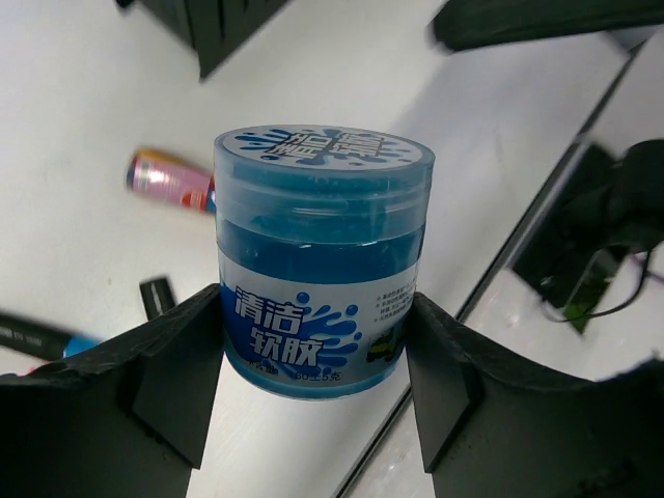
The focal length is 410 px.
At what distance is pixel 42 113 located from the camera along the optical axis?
36.6cm

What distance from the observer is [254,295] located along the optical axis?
0.107m

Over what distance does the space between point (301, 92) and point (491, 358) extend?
391 millimetres

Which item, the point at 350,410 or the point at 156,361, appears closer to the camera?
the point at 156,361

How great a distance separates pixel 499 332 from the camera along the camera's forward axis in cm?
42.6

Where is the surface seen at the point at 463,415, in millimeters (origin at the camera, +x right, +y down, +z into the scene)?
(26, 32, 79)

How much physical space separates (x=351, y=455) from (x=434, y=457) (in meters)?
0.314

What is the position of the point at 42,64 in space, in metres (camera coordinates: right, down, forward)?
(-0.267, -0.173, 0.372)

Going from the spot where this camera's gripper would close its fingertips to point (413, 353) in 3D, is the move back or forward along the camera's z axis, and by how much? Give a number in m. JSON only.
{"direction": "back", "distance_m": 0.022}

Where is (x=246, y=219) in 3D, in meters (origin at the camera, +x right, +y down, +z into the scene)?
(-0.021, -0.008, 0.099)

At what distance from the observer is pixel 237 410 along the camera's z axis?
36.6cm

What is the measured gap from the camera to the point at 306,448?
375 mm

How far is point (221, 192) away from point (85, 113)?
35.4 cm

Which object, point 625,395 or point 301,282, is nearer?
point 625,395

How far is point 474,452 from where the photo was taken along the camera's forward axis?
0.241ft

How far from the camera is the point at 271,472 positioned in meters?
0.365

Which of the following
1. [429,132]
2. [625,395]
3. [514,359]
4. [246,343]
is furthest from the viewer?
[429,132]

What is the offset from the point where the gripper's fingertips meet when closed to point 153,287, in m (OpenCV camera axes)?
(-0.150, 0.014, 0.206)

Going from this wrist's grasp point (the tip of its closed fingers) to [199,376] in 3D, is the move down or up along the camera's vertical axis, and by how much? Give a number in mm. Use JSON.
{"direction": "down", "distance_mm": 19}

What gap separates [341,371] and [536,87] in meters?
0.500

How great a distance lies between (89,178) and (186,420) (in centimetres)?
33.7

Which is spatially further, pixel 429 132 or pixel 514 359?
pixel 429 132

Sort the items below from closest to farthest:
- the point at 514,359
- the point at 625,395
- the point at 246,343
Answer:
1. the point at 625,395
2. the point at 514,359
3. the point at 246,343

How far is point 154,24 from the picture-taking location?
0.398 metres

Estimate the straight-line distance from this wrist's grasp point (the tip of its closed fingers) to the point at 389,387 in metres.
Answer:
0.282

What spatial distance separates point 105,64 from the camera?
38.3 cm
